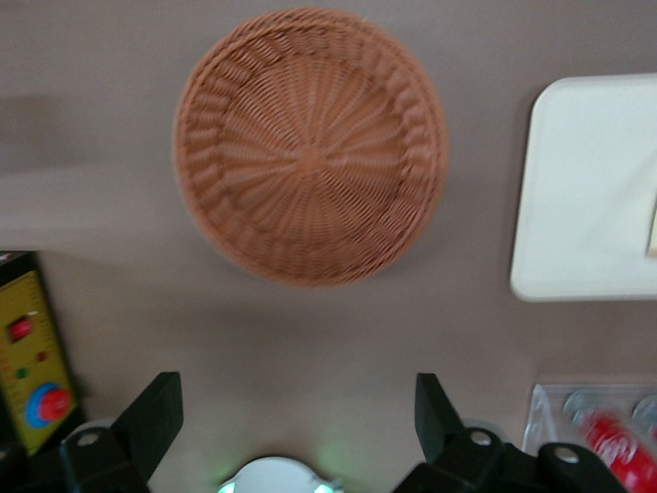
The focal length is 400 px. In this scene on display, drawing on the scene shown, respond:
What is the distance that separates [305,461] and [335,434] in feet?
0.25

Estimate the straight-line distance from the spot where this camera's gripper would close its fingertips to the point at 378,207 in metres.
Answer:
0.34

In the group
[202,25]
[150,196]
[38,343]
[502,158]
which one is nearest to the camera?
[202,25]

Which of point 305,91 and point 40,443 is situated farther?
point 40,443

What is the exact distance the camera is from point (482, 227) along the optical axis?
0.50 meters

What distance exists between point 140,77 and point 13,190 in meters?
0.23

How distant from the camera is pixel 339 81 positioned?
1.427 feet

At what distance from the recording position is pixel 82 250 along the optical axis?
0.53 m

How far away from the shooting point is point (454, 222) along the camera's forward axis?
49.9 cm

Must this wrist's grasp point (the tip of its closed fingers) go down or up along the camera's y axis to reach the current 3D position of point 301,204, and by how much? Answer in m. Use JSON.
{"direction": "up", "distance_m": 0.110}

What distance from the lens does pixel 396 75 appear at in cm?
39.8

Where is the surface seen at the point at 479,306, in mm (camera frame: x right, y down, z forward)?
(202, 74, 540)

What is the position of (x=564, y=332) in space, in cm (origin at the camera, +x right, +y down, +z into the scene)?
(32.2, 11.1, 54.8)

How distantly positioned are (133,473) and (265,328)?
488 millimetres

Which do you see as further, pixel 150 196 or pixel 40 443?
pixel 40 443

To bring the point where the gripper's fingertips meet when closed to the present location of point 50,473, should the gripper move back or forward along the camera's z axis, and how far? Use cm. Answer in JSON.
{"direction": "back", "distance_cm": 6.6}

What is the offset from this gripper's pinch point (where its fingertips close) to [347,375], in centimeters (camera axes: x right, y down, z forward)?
(3.6, 13.0, 42.5)

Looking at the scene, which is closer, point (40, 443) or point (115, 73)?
point (115, 73)

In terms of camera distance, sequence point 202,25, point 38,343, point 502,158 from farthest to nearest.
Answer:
point 38,343 > point 502,158 > point 202,25

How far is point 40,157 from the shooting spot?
1.612 ft

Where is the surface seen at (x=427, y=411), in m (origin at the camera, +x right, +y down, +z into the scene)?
(0.031, 0.051, 0.126)

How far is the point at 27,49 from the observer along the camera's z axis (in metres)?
0.45

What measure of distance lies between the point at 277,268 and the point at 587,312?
0.42 meters

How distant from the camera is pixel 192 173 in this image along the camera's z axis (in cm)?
44.4

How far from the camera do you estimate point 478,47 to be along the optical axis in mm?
429

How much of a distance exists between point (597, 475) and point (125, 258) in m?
0.56

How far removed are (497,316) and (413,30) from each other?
0.38 m
